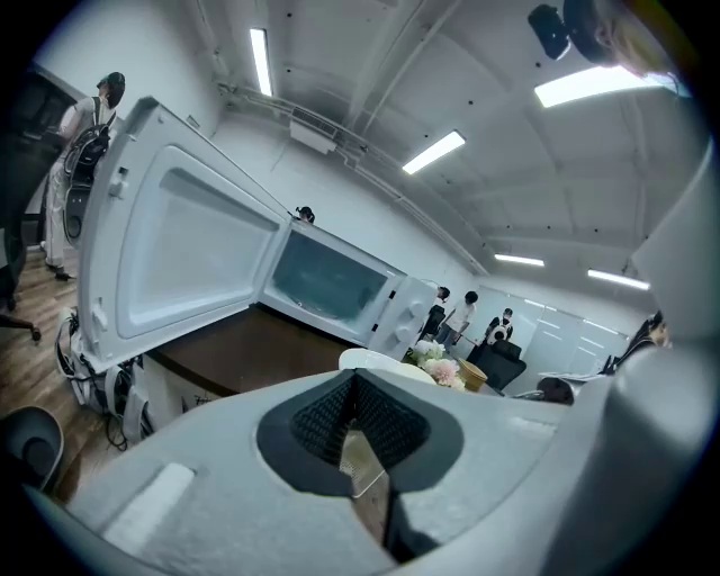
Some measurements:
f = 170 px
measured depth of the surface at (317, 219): 3.3 metres
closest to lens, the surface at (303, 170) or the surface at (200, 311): the surface at (200, 311)
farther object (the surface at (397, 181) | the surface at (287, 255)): the surface at (397, 181)
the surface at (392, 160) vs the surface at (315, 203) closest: the surface at (392, 160)
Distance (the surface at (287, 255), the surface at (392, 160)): 3.2 metres
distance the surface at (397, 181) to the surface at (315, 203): 1.8 metres
